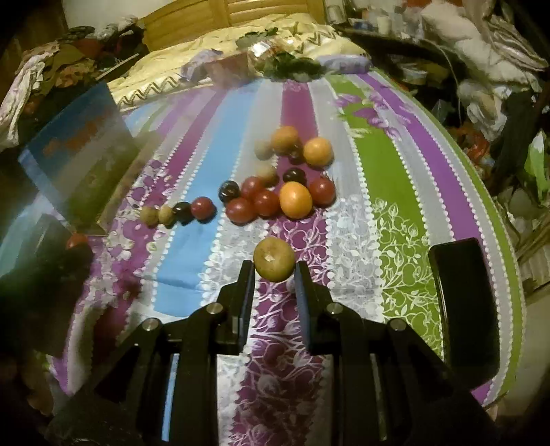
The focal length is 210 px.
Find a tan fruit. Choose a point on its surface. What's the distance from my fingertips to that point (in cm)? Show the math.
Where the fingertips would meet: at (273, 276), depth ≈ 12.9 cm
Tan fruit: at (274, 259), depth ≈ 11.4 cm
Ahead = object depth - fingertip depth = 11.4 - 12.9 = -1.5 cm
Right of the fingertips ≈ 0.1 cm
Down from the fingertips ≈ -1.4 cm
Straight-line distance = sqrt(ahead^2 + right^2 + down^2) = sqrt((-1.5)^2 + 0.1^2 + (-1.4)^2) = 2.1 cm
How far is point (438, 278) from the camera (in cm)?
14.7
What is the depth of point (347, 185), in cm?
23.0
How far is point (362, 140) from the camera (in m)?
0.269
